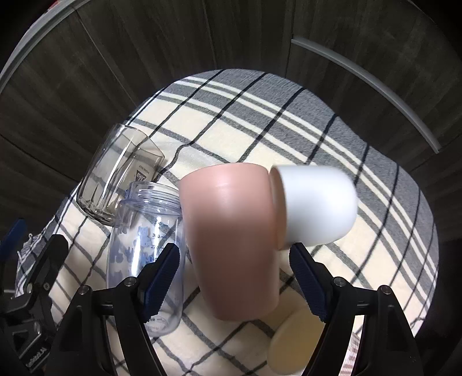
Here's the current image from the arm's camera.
> Set the gripper width for the pink cup located at [227, 201]: how wide is it? (Unit: m) Format: JSON
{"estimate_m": 0.059}
> How far from the camera would you say the white cup located at [315, 199] is? (Unit: m) Format: JSON
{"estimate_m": 0.107}
> Between the pink cup located at [227, 201] and the checked cloth, which is at greater depth? Format: JSON
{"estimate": "checked cloth"}
